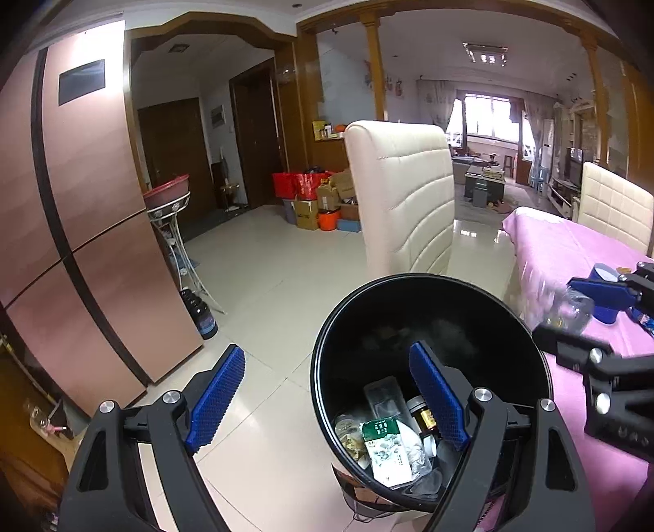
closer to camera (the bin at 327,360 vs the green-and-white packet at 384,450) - The bin
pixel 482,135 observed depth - 408.8 cm
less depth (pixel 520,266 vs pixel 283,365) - Pixel 520,266
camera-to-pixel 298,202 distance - 247.1 cm
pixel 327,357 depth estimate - 18.5 cm
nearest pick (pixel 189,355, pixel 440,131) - Pixel 440,131
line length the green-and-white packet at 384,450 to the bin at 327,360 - 19.3 cm
